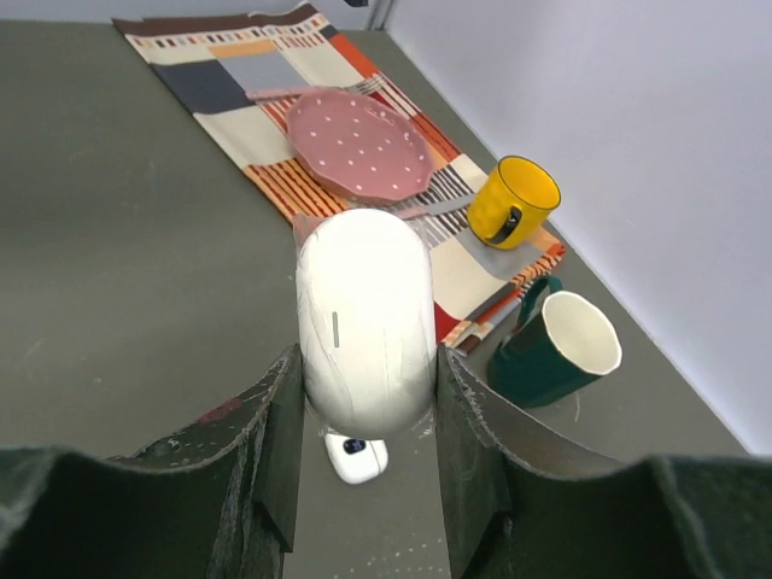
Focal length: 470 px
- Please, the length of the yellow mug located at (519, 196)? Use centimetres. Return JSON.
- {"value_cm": 11.5}
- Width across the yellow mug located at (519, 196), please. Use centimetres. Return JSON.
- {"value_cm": 8.0}
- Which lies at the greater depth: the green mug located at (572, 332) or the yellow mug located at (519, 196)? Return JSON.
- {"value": "yellow mug"}
